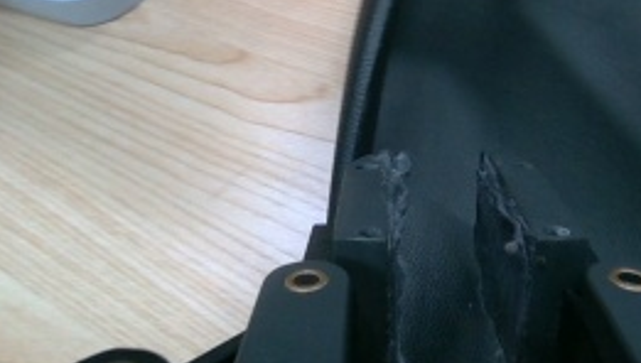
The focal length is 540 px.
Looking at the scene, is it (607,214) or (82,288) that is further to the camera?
(82,288)

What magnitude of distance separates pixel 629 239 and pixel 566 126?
0.03m

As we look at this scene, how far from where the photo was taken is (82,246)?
0.16m

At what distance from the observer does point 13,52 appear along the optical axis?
0.683ft

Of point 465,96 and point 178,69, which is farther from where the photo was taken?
point 178,69

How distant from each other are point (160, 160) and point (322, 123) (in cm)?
5.1

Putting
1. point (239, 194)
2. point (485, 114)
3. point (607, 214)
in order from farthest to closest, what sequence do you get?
point (239, 194), point (485, 114), point (607, 214)

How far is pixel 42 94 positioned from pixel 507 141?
0.514 ft

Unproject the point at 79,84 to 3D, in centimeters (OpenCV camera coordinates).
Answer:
(-8.1, -3.3, 19.5)

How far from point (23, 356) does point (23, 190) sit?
2.06 inches

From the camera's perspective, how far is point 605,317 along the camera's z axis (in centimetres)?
5.8

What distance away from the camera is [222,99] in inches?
7.05

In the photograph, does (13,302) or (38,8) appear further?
(38,8)

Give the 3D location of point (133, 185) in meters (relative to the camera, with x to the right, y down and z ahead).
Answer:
(-0.056, 0.001, 0.171)

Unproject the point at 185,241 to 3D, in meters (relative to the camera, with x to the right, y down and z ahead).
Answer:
(-0.037, 0.017, 0.158)

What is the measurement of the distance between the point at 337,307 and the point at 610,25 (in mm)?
133

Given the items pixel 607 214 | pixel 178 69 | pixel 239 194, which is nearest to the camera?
pixel 607 214

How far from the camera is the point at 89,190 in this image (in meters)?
0.17

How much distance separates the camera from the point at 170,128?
178 mm

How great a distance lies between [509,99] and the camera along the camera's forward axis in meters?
0.14

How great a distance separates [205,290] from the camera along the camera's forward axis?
150mm

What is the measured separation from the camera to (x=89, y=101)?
0.19 metres
